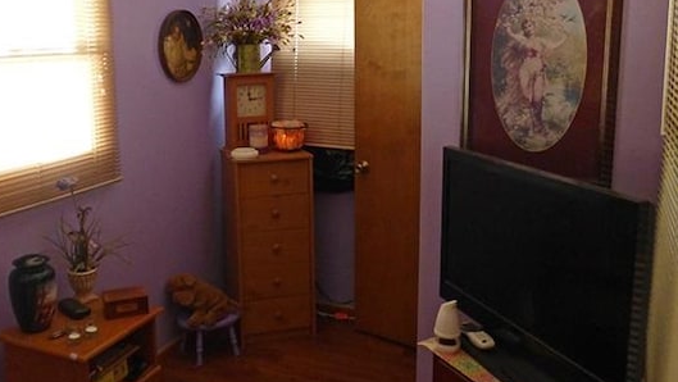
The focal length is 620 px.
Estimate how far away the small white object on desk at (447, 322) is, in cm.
188.6
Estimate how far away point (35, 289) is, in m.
2.203
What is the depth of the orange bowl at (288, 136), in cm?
348.4
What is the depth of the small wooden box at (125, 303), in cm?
236.9
